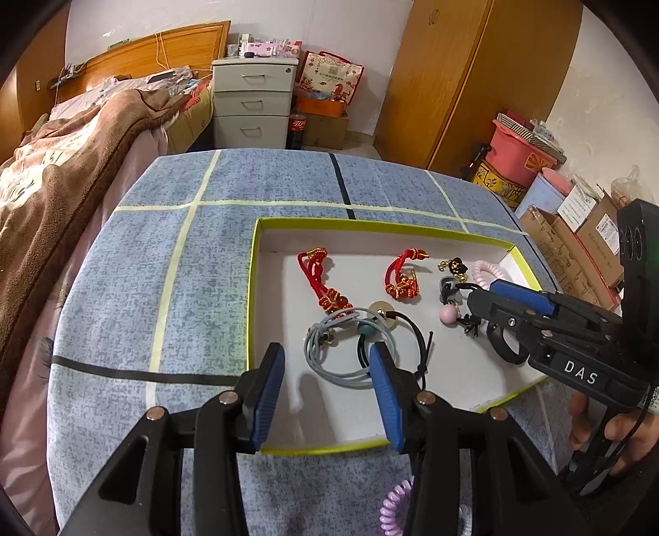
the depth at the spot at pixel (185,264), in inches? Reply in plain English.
Estimated at 6.9 inches.
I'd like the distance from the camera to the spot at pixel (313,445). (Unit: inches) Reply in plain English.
Roughly 4.7 inches.
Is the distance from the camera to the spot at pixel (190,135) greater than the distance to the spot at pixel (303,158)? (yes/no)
yes
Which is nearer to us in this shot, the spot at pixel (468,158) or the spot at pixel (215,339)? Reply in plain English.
Looks like the spot at pixel (215,339).
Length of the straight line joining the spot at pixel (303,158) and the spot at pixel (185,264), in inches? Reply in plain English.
Straight line: 8.2 inches.
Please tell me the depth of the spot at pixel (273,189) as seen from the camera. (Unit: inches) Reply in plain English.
Around 9.9 inches.
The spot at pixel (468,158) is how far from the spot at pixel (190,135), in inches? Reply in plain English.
It's about 47.1 inches.
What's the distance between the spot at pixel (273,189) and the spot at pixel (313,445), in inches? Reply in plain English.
My estimate is 9.2 inches.
